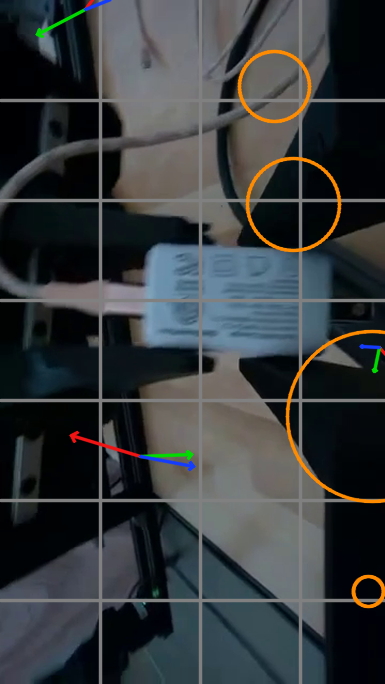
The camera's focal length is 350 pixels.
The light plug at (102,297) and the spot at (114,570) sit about 243.7 cm from each other.
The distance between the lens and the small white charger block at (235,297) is 8.6 cm.
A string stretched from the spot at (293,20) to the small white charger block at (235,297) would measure 24.4 cm.
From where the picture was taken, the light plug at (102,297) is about 9.1 cm away.
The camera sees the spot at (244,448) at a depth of 34.5 cm.
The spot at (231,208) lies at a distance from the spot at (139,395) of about 31.2 cm.
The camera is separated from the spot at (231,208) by 28.8 cm.
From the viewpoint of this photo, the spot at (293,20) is 22.2 cm away.
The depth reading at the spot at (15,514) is 12.7 cm.
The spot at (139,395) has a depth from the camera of 50.7 cm.
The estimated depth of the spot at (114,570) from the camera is 204.0 cm.
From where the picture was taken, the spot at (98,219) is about 8.3 cm away.
